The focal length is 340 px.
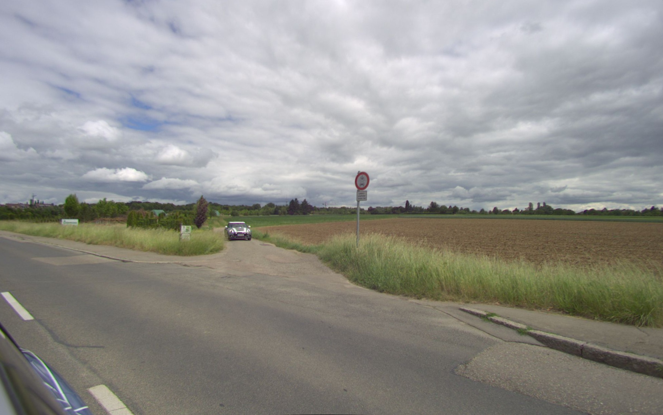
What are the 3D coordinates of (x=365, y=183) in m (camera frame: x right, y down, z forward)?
(1.23, -0.69, 10.94)

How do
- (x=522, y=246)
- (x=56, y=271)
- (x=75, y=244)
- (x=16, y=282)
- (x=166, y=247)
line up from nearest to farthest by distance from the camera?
(x=16, y=282) < (x=56, y=271) < (x=166, y=247) < (x=75, y=244) < (x=522, y=246)

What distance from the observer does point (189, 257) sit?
45.7 ft

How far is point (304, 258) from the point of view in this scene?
13.4 metres

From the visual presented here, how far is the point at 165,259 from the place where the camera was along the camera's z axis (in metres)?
13.0

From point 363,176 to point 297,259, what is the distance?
4148mm

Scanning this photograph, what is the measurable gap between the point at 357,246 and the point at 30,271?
941 cm

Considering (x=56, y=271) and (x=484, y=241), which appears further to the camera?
(x=484, y=241)

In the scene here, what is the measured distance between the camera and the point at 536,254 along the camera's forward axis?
745 inches

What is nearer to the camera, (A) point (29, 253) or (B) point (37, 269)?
(B) point (37, 269)

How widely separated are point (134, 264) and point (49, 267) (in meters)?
2.31

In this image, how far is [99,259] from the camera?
13.1m

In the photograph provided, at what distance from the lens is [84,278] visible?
8678 mm

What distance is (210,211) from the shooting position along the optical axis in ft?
156

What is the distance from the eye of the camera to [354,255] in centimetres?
1009

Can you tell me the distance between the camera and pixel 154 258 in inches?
517

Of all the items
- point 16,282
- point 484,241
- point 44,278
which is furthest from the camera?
point 484,241

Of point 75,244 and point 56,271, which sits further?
point 75,244

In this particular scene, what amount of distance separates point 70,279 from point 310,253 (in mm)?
9041

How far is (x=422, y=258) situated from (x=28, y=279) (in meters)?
10.0

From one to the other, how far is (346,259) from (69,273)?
7691 millimetres

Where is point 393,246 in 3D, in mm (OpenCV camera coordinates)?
(1891, 1104, 9753)

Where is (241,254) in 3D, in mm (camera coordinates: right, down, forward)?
(-3687, 2017, 14899)
